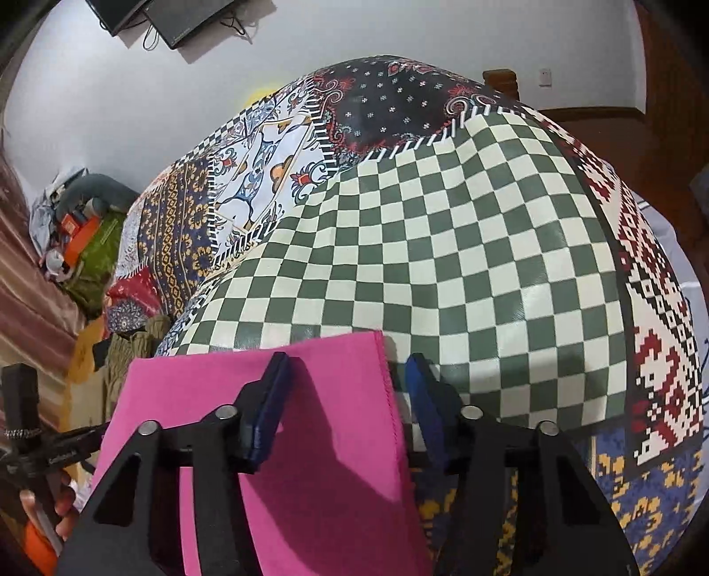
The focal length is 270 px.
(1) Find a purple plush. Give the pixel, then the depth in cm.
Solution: No purple plush visible
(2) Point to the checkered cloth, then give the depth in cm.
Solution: (465, 266), 13.9 cm
